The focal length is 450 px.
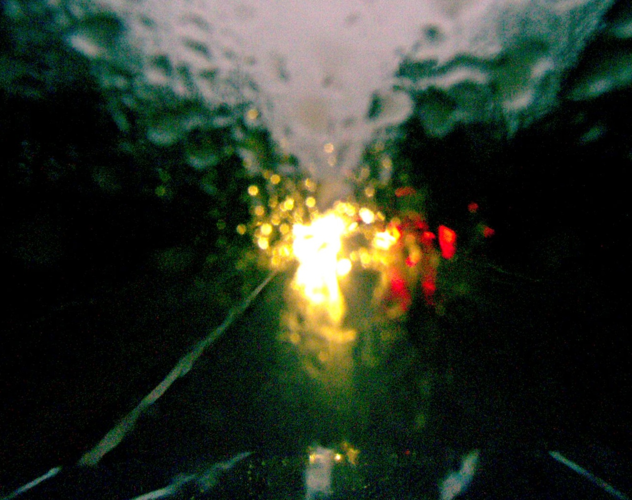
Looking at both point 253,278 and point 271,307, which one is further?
point 253,278

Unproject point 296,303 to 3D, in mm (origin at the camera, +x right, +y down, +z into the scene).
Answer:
(-399, 1078, 9219)

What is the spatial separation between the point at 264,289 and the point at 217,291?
149 centimetres

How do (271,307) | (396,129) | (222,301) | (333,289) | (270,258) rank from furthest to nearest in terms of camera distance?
(396,129) > (270,258) > (333,289) > (222,301) > (271,307)

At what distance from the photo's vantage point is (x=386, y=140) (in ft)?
223

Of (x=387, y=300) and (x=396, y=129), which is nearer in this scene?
(x=387, y=300)

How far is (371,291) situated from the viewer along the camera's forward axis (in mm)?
10319

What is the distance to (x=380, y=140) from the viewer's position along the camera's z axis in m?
70.4

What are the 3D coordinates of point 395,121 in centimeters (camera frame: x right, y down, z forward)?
(1296, -2076, 7147)

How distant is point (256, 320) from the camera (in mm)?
7853

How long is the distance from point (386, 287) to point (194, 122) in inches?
1627

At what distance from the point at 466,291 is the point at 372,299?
88.1 inches

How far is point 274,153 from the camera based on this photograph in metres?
49.8

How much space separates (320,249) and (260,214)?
36007 mm

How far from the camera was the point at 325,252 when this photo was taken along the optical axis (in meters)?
32.9

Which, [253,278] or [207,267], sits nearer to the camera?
[253,278]

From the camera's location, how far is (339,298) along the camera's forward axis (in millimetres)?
9676

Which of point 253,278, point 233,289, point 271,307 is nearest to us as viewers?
point 271,307

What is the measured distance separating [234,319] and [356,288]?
3.83 metres

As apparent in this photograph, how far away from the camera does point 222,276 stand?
1521 cm

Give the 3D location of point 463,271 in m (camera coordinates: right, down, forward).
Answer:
(4.49, 0.67, 13.61)

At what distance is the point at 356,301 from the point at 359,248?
16174mm

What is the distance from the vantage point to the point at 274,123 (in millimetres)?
49300
